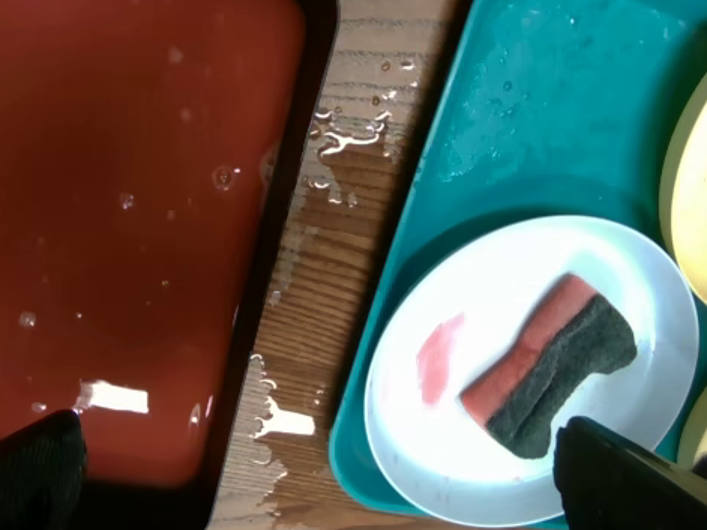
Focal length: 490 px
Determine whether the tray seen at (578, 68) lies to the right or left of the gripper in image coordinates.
right
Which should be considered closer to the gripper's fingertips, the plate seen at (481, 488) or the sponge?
the sponge
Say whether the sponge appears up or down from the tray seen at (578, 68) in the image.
down
